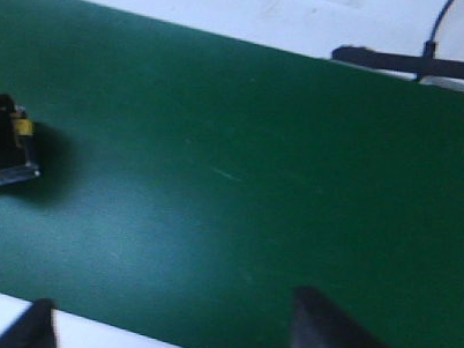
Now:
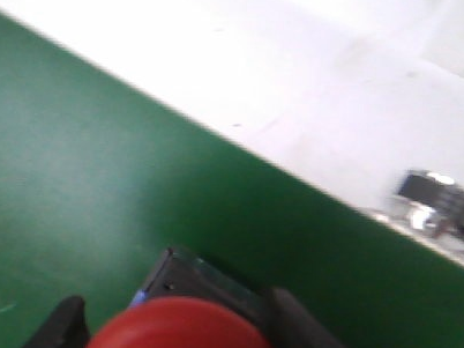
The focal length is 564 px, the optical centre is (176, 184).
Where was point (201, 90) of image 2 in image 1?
hidden
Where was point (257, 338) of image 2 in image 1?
on the gripper
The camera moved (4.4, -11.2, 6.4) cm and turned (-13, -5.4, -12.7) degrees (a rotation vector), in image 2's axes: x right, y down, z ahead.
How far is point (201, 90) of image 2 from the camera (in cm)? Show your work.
Same point in image 1: hidden, so can't triangulate
Estimated depth ≈ 25.6 cm
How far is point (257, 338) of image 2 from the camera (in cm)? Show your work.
Same point in image 1: it moves with the camera, so can't triangulate
Estimated depth ≈ 9.5 cm
